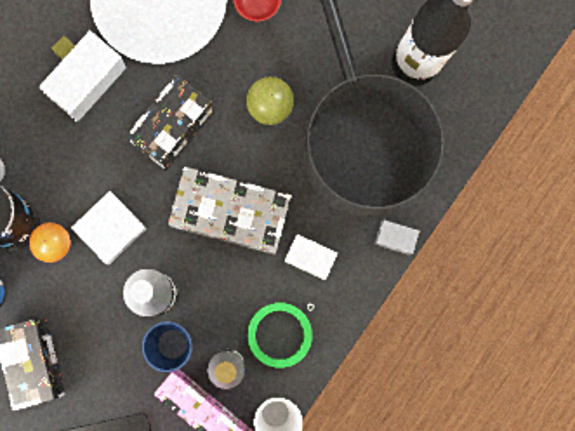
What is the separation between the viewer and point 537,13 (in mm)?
1335

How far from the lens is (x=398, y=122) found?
4.254 ft

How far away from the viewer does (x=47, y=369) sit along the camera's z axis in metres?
1.16

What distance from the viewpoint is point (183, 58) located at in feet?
4.19

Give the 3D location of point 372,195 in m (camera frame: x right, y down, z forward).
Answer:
(0.135, -0.032, 1.280)

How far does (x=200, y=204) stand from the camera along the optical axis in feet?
4.03

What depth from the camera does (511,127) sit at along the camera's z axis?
1.94m

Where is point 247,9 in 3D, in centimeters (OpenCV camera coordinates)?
(-6.6, -33.4, 130.5)

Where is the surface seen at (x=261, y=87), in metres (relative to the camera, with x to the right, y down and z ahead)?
(-0.040, -0.195, 1.229)

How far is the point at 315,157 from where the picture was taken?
1.28 metres

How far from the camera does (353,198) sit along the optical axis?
4.193ft

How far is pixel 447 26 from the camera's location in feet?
3.57
